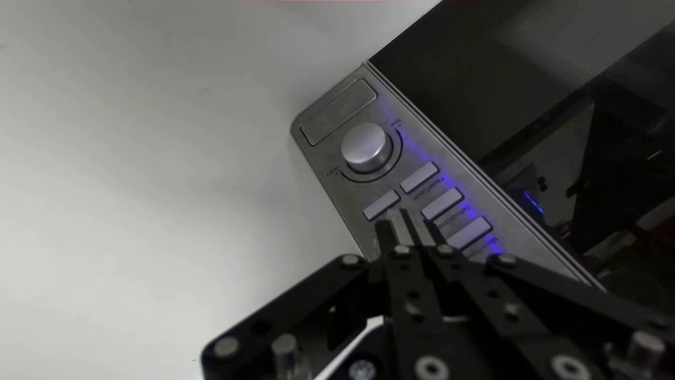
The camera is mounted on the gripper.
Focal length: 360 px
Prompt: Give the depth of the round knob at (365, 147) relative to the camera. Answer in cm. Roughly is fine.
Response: Depth: 22 cm.

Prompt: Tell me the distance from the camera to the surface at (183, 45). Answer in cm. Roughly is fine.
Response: The depth is 22 cm.

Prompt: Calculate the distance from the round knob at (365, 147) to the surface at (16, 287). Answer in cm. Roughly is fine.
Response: Roughly 31 cm.

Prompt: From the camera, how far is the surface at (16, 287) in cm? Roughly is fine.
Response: It's about 30 cm away.

